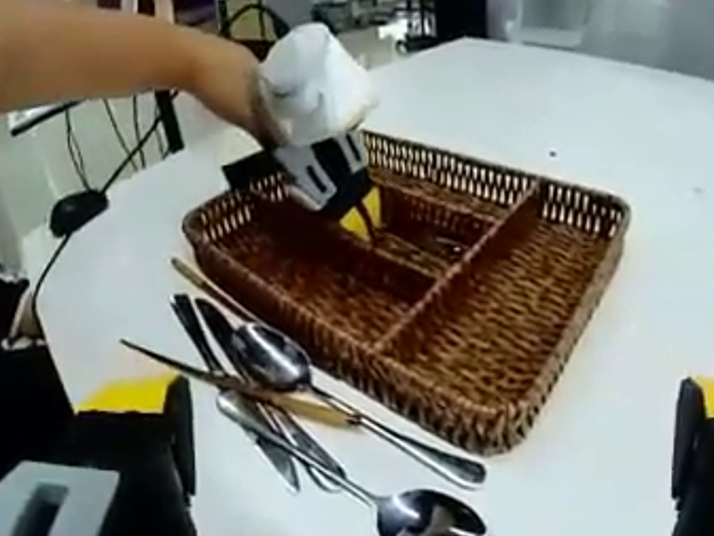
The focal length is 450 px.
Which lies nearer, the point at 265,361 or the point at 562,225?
the point at 265,361

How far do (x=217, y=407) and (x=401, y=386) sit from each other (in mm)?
141

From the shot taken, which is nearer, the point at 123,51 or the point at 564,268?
the point at 123,51

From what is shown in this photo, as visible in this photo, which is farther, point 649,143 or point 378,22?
point 378,22

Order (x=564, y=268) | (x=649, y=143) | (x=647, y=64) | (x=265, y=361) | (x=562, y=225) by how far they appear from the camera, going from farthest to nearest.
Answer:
(x=647, y=64) > (x=649, y=143) > (x=562, y=225) > (x=564, y=268) > (x=265, y=361)

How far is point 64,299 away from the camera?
1.383 ft

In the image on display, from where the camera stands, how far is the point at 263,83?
0.867 ft

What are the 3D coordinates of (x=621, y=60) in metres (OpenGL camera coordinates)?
(0.686, 0.526, -0.922)

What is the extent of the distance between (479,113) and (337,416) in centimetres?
55.1

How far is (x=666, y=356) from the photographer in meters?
0.272

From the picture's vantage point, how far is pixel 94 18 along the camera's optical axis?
0.239m

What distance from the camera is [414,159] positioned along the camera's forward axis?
19.46 inches

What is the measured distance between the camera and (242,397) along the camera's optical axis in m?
0.312

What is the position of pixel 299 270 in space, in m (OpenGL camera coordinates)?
(-0.052, -0.003, -0.408)

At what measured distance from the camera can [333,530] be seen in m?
0.231

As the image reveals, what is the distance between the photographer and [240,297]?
0.379 meters

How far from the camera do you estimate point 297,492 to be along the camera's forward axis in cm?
25.3

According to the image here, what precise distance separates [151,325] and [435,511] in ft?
0.962

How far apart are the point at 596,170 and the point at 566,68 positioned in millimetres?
501

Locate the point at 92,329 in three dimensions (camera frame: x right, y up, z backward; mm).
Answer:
(-262, -72, -384)

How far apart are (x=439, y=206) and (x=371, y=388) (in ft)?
0.595

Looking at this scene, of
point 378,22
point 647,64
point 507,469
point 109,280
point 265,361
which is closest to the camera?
point 507,469

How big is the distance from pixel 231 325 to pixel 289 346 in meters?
0.075
